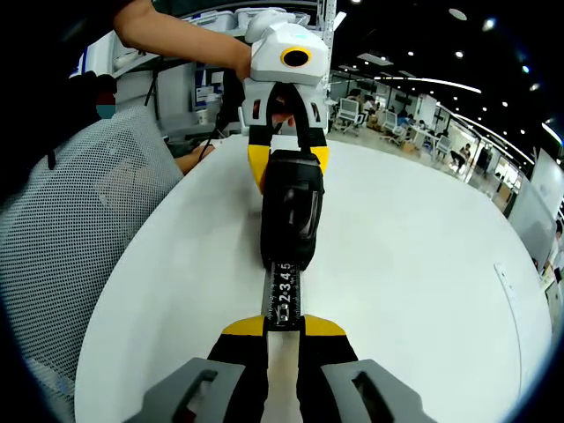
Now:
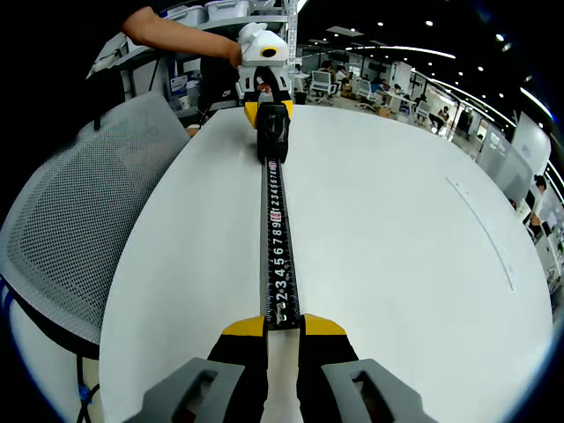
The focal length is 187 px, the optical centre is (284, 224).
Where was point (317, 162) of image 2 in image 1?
[353, 272]
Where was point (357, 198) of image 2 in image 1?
[400, 354]
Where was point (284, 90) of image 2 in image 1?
[316, 127]
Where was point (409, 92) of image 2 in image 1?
[433, 128]
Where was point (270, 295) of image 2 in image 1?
moved
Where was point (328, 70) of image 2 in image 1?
[356, 98]
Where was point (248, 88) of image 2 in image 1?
[256, 119]
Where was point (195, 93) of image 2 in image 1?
[215, 108]
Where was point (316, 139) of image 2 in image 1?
[353, 213]
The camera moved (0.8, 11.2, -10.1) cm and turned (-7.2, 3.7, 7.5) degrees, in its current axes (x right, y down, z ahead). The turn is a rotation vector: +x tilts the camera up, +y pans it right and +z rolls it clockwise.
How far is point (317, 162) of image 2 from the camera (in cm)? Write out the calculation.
Match in image 1: (353, 272)
Lens distortion: too large to triangulate
Depth by eye ≈ 27.5 cm
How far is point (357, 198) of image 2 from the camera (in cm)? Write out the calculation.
Match in image 1: (400, 354)
Lens distortion: too large to triangulate
Depth by eye ≈ 22.1 cm
